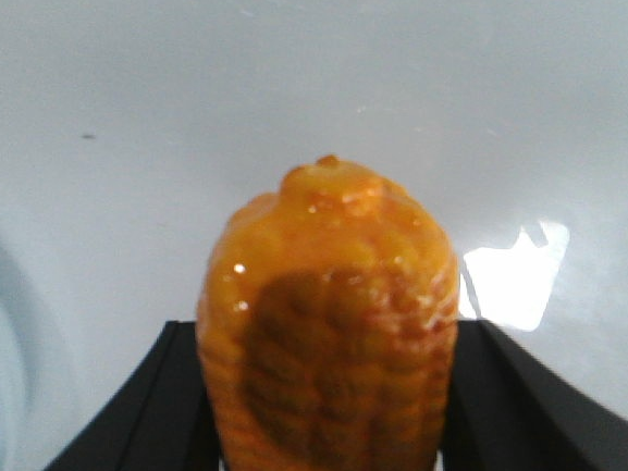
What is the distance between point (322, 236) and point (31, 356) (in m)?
0.168

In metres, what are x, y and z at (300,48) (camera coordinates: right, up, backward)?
(-0.004, 0.052, -0.148)

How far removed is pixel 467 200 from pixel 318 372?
3.53 inches

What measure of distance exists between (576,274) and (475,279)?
28mm

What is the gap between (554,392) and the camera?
0.275ft

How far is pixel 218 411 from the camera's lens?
90 millimetres

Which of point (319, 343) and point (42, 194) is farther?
point (42, 194)

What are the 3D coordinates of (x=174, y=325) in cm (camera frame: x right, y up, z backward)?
(-2.8, -1.8, -10.8)

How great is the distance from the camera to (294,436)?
86mm

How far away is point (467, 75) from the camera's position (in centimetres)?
14.3

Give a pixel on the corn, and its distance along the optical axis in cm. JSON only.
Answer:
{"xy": [329, 329], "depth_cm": 8.3}

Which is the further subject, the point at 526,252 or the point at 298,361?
the point at 526,252

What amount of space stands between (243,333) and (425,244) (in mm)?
75

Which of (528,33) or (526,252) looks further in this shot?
(526,252)

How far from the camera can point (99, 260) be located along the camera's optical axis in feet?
0.609

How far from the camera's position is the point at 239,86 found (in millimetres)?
155

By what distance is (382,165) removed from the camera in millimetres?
156

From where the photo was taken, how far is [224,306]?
8.5cm
